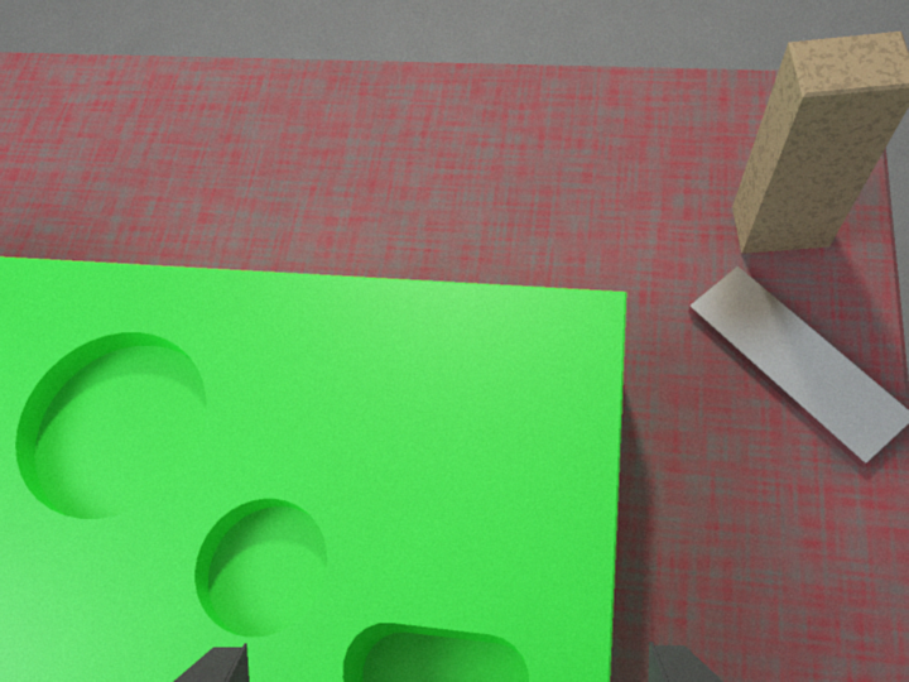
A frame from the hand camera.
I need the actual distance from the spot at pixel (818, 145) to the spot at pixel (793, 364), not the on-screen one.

0.066 meters.

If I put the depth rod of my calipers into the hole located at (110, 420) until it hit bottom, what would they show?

0.009 meters.

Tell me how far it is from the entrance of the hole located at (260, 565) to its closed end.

0.009 meters.

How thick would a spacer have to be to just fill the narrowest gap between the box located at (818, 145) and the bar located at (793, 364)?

0.007 meters.

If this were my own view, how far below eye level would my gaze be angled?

64 degrees.

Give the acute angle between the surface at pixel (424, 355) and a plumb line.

90 degrees.

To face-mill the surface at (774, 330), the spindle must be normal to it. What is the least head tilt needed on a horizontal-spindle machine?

90 degrees.

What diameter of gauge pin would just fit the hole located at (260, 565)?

0.034 meters.

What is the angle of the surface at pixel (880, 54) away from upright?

90 degrees.

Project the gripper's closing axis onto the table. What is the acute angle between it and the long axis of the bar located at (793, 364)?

51 degrees.

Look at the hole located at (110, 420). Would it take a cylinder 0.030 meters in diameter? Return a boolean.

True

